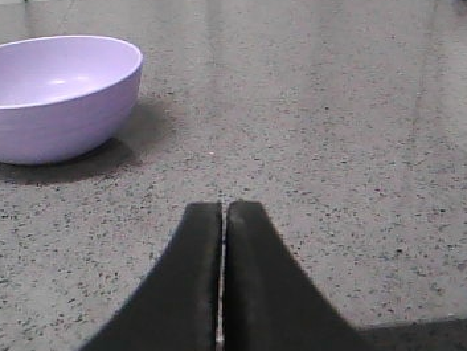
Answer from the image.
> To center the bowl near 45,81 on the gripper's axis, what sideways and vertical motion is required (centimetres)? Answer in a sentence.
The alignment correction needed for the bowl near 45,81 in gripper coordinates is 12.7 cm to the left and 9.9 cm down.
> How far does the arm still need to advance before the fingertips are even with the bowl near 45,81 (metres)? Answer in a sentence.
The axial distance from the jaws to the bowl near 45,81 is 0.352 m.
